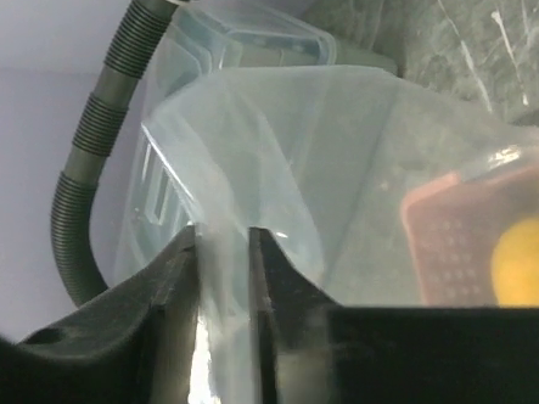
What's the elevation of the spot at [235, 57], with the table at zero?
Approximately 20.1 cm

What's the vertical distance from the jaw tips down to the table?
Approximately 36.0 cm

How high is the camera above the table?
Approximately 43.2 cm

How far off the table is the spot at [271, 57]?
Approximately 16.8 cm

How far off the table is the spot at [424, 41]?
Approximately 0.0 cm

